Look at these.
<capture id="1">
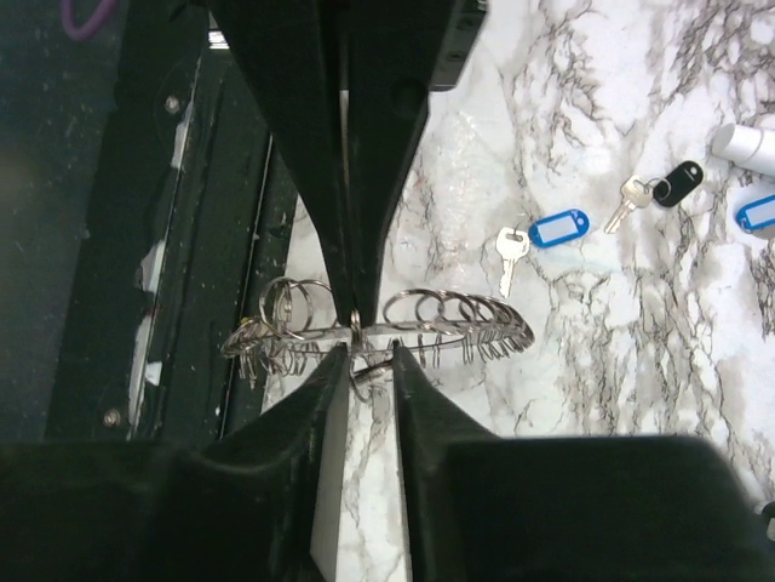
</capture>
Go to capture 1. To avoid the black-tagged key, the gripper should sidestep left.
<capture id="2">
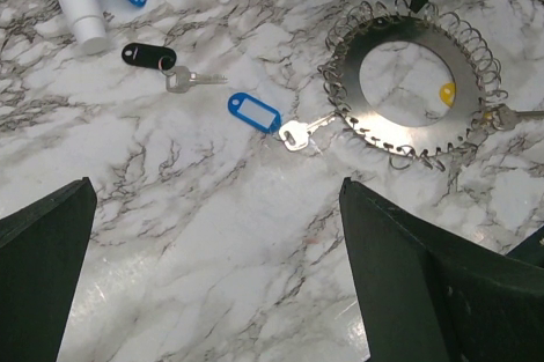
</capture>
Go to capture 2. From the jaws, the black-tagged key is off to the left as seen in the photo.
